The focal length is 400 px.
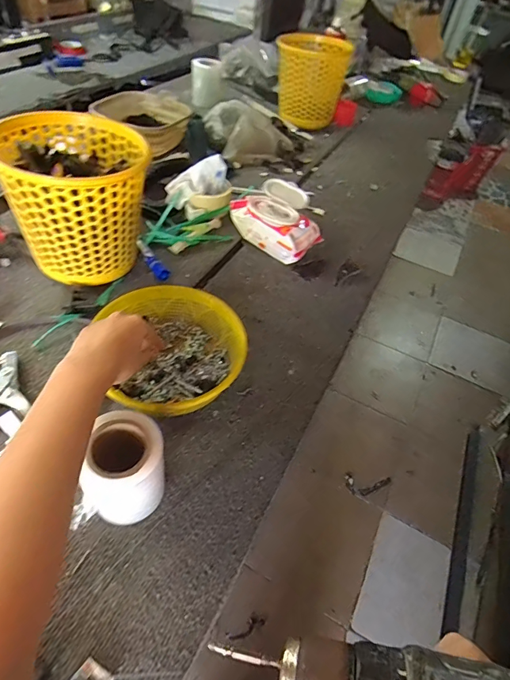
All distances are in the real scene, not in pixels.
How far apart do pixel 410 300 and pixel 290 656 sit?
2619 mm

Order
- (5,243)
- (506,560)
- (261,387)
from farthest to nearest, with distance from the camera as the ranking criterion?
(506,560)
(5,243)
(261,387)

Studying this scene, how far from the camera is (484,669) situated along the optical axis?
25.4 cm

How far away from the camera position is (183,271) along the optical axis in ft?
2.261

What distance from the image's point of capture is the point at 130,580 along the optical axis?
384mm

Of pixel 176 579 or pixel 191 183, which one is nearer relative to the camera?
pixel 176 579

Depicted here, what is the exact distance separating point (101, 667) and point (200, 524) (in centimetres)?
14.0

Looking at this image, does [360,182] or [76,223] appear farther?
[360,182]

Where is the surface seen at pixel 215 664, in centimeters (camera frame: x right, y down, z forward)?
(-11.8, 96.7, 118.0)

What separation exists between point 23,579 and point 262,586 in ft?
4.468

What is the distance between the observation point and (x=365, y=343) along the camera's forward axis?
2193mm

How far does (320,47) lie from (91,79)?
108.7 centimetres

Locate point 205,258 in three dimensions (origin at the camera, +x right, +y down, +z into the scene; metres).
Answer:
(-0.090, -0.150, 0.724)

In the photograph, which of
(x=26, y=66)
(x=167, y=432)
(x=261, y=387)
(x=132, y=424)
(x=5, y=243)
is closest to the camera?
(x=132, y=424)

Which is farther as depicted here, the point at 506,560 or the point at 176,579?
the point at 506,560

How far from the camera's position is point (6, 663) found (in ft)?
0.609

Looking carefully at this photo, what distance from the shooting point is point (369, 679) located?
25.2 centimetres

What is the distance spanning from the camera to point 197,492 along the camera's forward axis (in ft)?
1.464

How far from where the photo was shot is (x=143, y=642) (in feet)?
1.165

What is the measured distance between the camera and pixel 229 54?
1.456 metres

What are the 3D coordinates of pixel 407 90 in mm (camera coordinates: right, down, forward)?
(605, -991, 1573)

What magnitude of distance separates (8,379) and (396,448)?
175.1cm

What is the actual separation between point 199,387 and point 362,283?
394 millimetres
